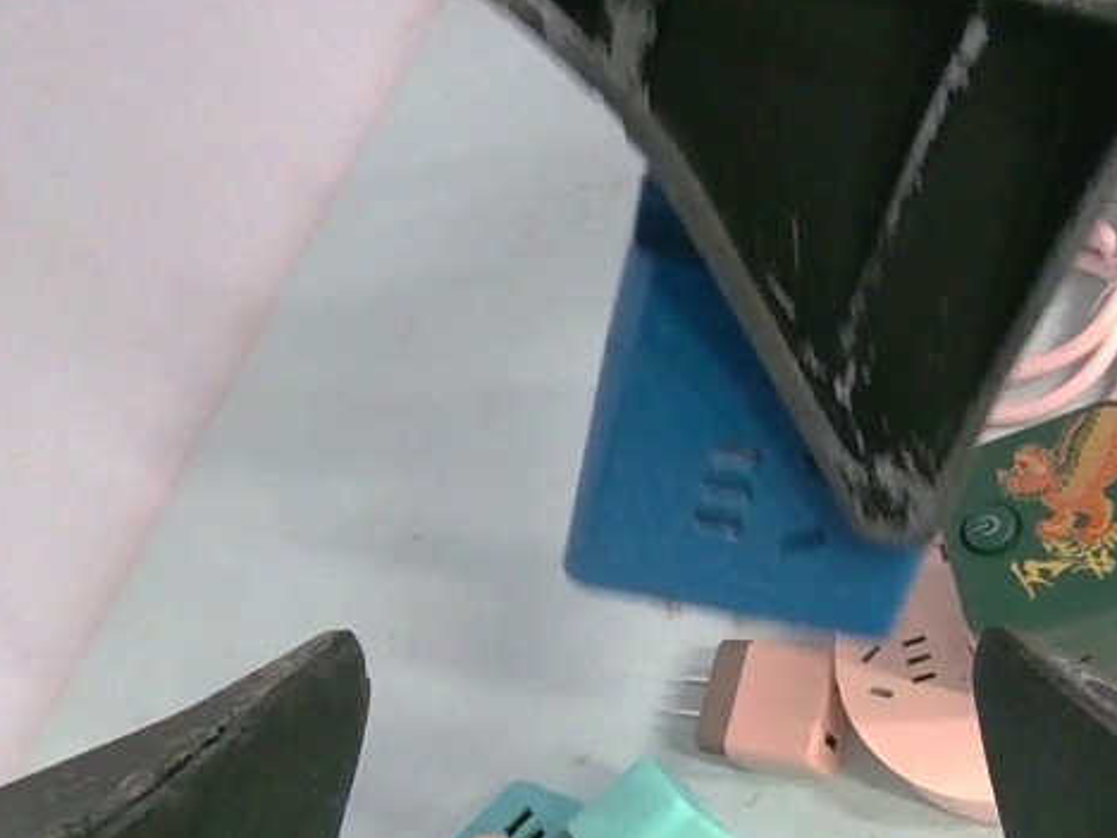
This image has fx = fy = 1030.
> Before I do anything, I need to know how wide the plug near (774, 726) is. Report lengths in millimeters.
48
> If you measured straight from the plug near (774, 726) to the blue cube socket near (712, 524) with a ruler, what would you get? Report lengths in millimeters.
186
